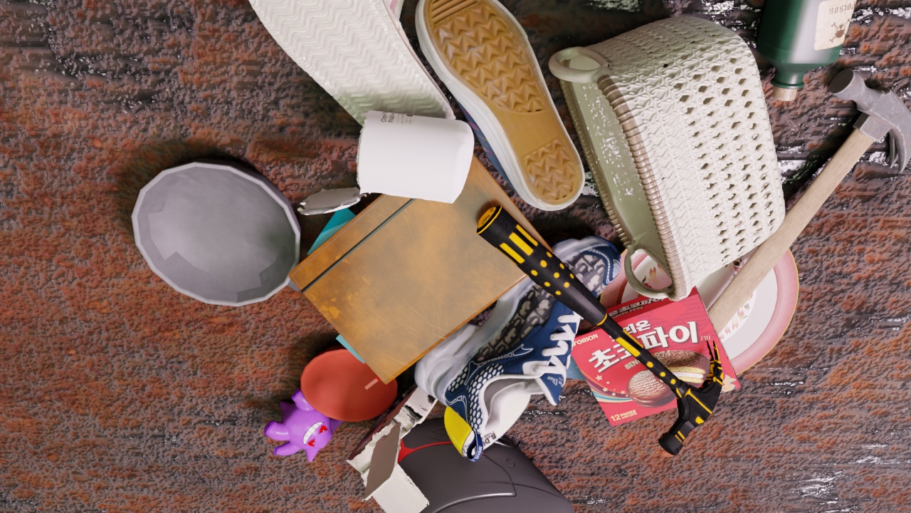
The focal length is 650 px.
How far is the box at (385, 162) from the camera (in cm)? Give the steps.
Opposite edges: (299, 204), (463, 189)
True size ≈ 15.5 cm
Size in pixels = sqrt((463 - 299)^2 + (204 - 189)^2) = 165 px
Depth = focal length * true size / size in pixels = 650 * 15.5 / 165 = 61.1 cm
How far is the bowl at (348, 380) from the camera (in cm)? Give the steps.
Opposite edges: (307, 364), (384, 412)
True size ≈ 11.6 cm
Size in pixels = sqrt((384 - 307)^2 + (412 - 364)^2) = 91 px
Depth = focal length * true size / size in pixels = 650 * 11.6 / 91 = 82.9 cm
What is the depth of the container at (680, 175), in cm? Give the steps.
Opposite edges: (635, 28), (723, 267)
True size ≈ 23.4 cm
Size in pixels = sqrt((723 - 635)^2 + (267 - 28)^2) = 255 px
Depth = focal length * true size / size in pixels = 650 * 23.4 / 255 = 59.6 cm
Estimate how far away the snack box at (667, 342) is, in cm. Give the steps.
Opposite edges: (584, 377), (716, 333)
True size ≈ 16.0 cm
Size in pixels = sqrt((716 - 584)^2 + (377 - 333)^2) = 139 px
Depth = focal length * true size / size in pixels = 650 * 16.0 / 139 = 74.8 cm
